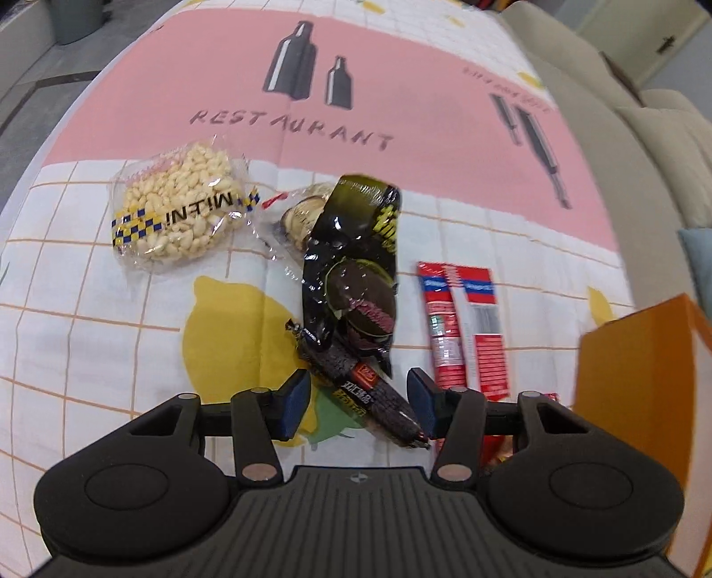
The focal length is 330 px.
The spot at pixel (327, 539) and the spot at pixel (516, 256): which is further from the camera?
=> spot at pixel (516, 256)
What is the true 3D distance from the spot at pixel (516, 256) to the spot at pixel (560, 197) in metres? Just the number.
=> 0.138
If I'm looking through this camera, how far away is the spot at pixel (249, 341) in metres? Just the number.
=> 0.169
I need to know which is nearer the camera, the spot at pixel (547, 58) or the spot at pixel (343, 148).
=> spot at pixel (343, 148)
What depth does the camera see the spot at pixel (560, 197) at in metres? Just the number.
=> 0.309
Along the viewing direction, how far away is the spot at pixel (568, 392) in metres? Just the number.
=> 0.222
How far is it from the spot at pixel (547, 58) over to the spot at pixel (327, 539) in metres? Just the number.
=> 0.959
